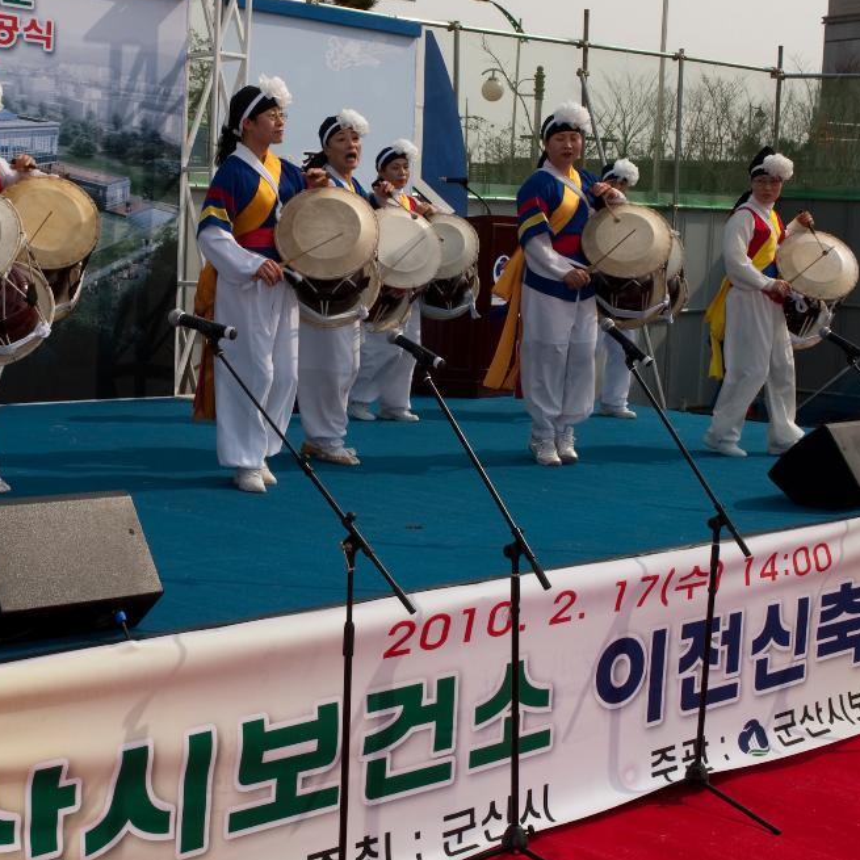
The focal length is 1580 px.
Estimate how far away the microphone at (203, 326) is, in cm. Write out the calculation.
Edges: (170, 314), (236, 339)
Real span across the line of sight ~ 18.5 cm
Span in the image = sqrt((236 - 170)**2 + (339 - 314)**2) = 71 px
Depth = focal length * real span / span in the image = 1580 * 18.5 / 71 = 411.7 cm
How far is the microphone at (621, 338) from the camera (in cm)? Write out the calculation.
Edges: (624, 322), (624, 368)
Real span across the line of sight ~ 14.4 cm
Span in the image = 368 - 322 = 46 px
Depth = focal length * real span / span in the image = 1580 * 14.4 / 46 = 494.6 cm
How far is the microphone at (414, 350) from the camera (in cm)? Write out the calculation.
Edges: (389, 337), (442, 368)
Real span across the line of sight ~ 15.8 cm
Span in the image = sqrt((442 - 389)**2 + (368 - 337)**2) = 61 px
Depth = focal length * real span / span in the image = 1580 * 15.8 / 61 = 409.2 cm
